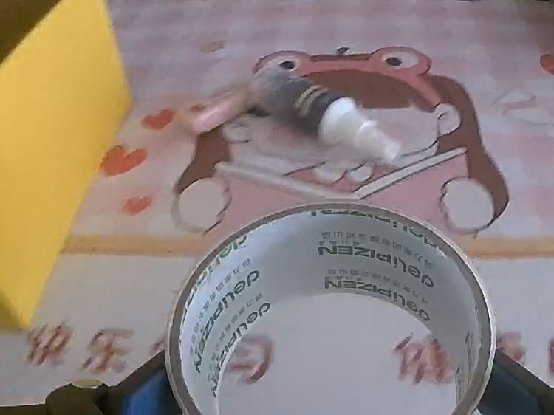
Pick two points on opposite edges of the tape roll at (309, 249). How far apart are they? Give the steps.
Real span ≈ 6.8 cm
Edge pixels: (166, 357), (493, 357)
Apparent span = 493 − 166 = 327 px
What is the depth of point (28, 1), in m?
0.332
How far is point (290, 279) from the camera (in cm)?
15.2
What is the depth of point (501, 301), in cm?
27.8
